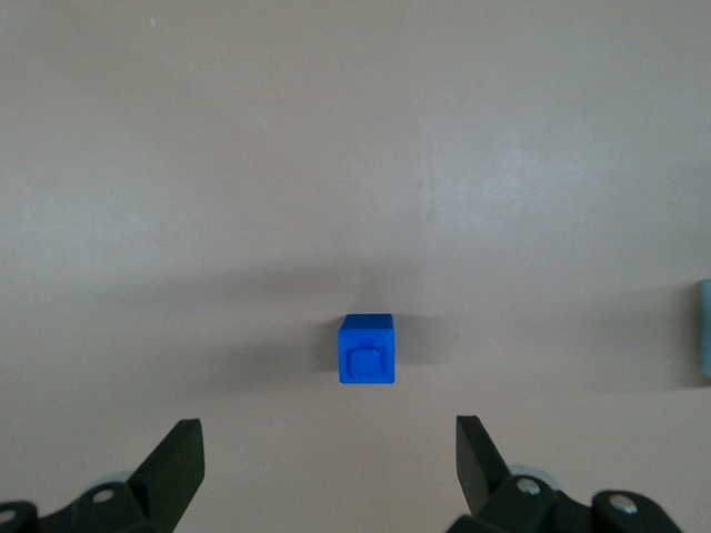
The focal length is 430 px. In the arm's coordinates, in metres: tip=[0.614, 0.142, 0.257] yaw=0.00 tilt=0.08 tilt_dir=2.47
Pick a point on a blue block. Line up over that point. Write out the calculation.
Blue block: at (367, 335)
Spot straight below the gripper: (369, 300)
Offset right in the image ≈ 0.001 m
Offset up in the image ≈ -0.018 m
Image right, in the arm's axes = (cos(yaw), sin(yaw)) = (cos(0.00), sin(0.00)) = (1.000, 0.000)
Image up, in the arm's axes = (-sin(yaw), cos(yaw)) = (0.000, 1.000)
Move = offset right × image right + offset up × image up = 0.001 × (1.000, 0.000) + (-0.018) × (0.000, 1.000) = (0.001, -0.018) m
Target = tip + move = (0.614, 0.142) + (0.001, -0.018) = (0.615, 0.124) m
Distance to move = √(0.001² + (-0.018)²) = 0.018 m
Lined up before the move (within 0.02 m)? 0.018 < 0.02, so yes
